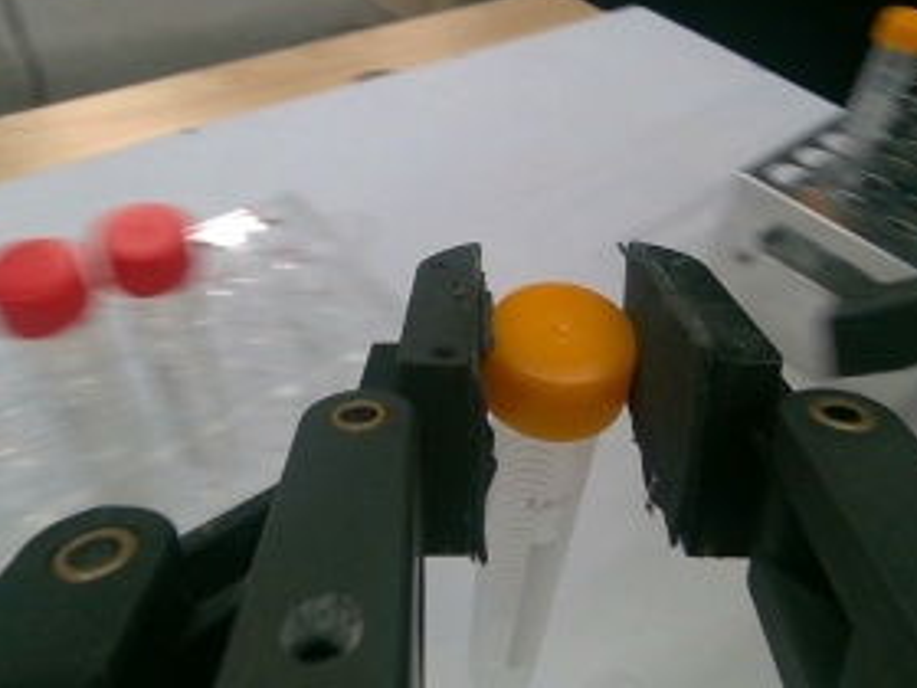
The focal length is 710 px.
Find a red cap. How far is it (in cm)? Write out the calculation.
Position in the image: (34, 283)
Endpoints: (36, 240), (36, 335)
Size in the image = 335 - 240 = 95 px
Physical size: about 2.0 cm
Depth = focal length * physical size / size in the image = 710 * 2.0 / 95 = 14.9 cm
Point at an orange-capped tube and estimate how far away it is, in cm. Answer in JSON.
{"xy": [561, 365], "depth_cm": 9.4}
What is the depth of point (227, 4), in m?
2.10
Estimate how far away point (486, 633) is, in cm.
15.3
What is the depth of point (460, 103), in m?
0.46
